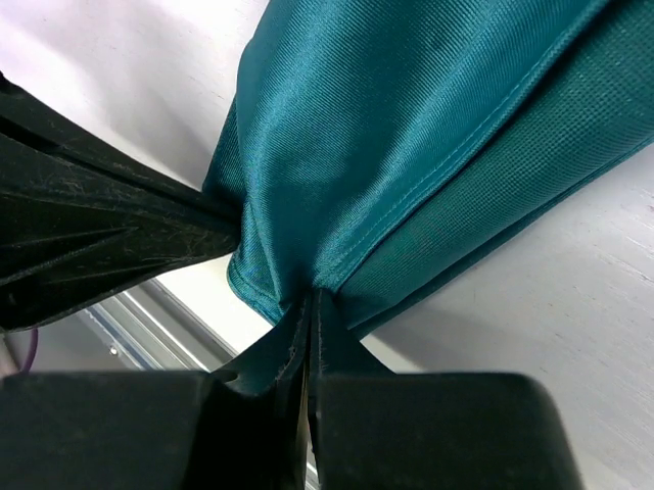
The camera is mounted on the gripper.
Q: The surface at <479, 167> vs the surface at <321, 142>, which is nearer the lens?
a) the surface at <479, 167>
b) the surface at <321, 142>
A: a
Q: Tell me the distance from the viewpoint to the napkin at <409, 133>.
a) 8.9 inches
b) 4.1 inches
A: b
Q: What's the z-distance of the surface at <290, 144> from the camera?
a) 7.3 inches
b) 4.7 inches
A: b
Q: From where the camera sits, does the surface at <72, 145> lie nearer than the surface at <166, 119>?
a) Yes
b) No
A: a
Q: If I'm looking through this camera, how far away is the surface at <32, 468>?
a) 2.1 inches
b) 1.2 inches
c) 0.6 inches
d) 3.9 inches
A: b
